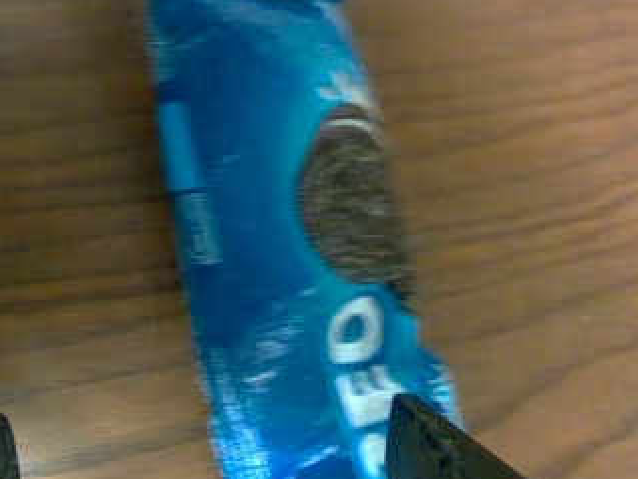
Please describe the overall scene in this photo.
A shiny blue packet with white lettering and a picture of a dark, round biscuit lies on a brown wood-grain surface. Dark parts, probably the tips of the gripper, are visible at the lower edge. The image is rather blurry.
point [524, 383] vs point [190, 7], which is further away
point [524, 383]
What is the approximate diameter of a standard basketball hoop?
About 46 centimetres (18 inches)
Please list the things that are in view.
A blue packet, a wood-grain surface and dark gripper tips
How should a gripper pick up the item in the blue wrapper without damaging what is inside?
It should grip the packet gently across its narrower sides, using only light pressure so that the contents are not crushed.
